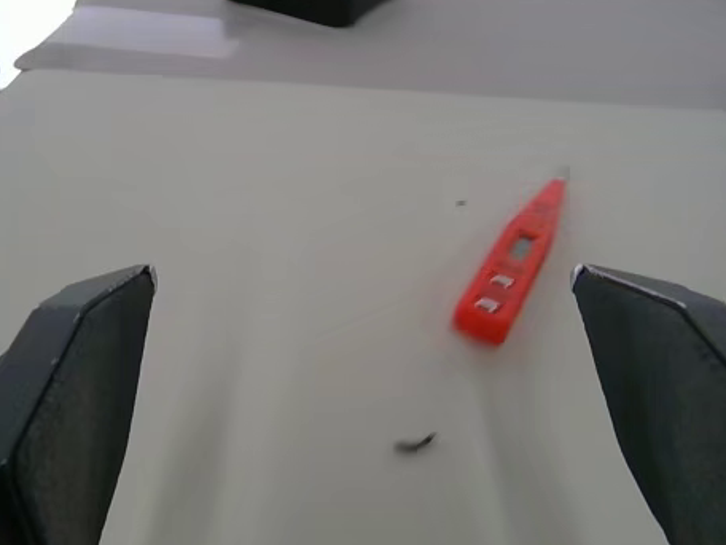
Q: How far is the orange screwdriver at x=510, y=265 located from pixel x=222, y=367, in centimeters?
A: 9.2 centimeters
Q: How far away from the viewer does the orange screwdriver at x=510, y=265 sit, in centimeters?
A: 19.7 centimeters
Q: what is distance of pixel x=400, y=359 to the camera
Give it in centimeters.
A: 17.8 centimeters
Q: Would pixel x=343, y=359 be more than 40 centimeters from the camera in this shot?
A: no
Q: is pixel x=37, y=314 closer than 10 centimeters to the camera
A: yes
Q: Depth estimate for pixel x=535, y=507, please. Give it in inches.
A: 5.9 inches
